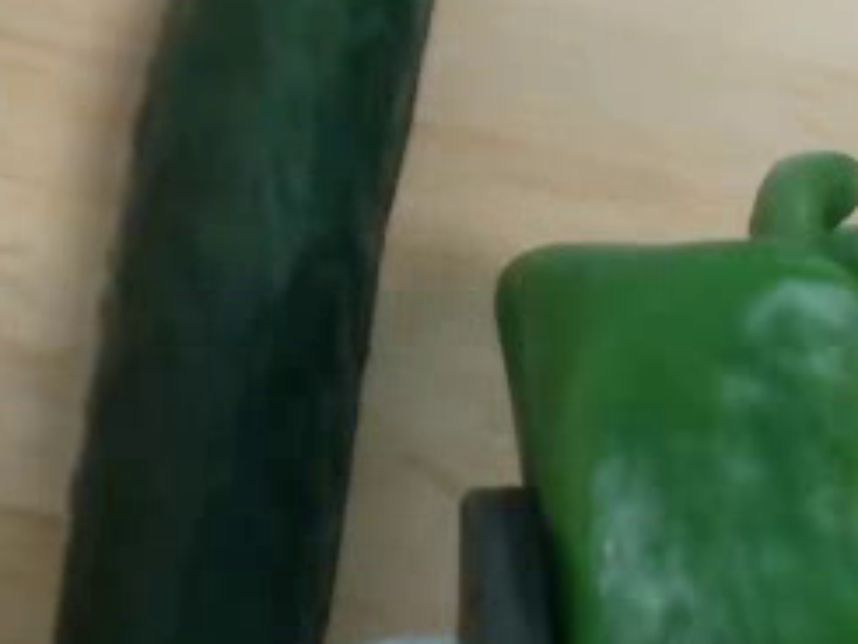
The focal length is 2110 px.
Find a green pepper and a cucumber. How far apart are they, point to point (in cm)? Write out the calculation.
Green pepper: at (842, 467), depth ≈ 17.7 cm
Cucumber: at (281, 75), depth ≈ 30.2 cm
Gap across the image ≈ 7.7 cm
Depth gap = 30.2 − 17.7 = 12.5 cm
Total distance = √(gap across the image² + depth gap²) = √(7.7² + 12.5²) = 14.7 cm
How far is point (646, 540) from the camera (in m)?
0.174
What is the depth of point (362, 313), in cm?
30.8
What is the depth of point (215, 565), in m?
0.283
